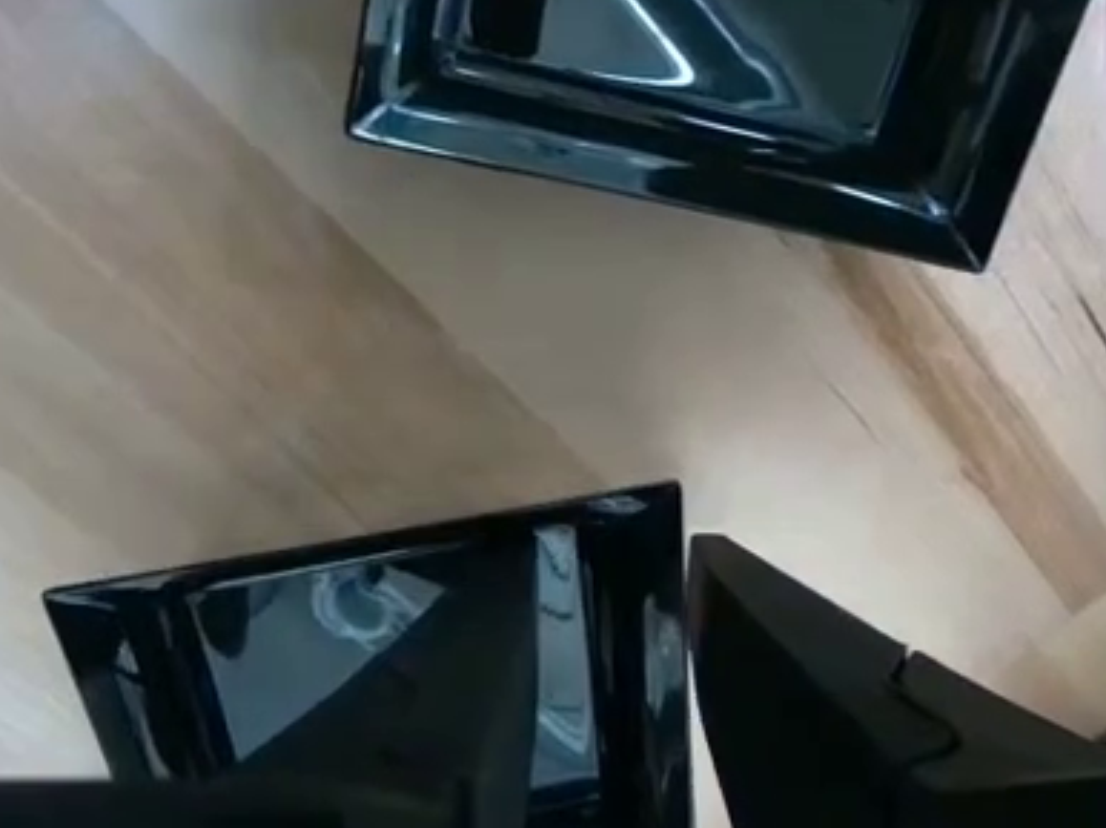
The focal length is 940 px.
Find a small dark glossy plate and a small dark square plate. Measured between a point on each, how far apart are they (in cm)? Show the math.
Small dark glossy plate: at (766, 70), depth ≈ 9.5 cm
Small dark square plate: at (213, 648), depth ≈ 10.6 cm
Offset in the image plane ≈ 8.7 cm
Depth offset = 10.6 - 9.5 = 1.1 cm
Distance = sqrt(offset in the image plane^2 + depth offset^2) = sqrt(8.7^2 + 1.1^2) = 8.8 cm
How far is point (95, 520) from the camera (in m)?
0.10
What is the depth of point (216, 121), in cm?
9.0
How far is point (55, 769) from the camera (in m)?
0.12
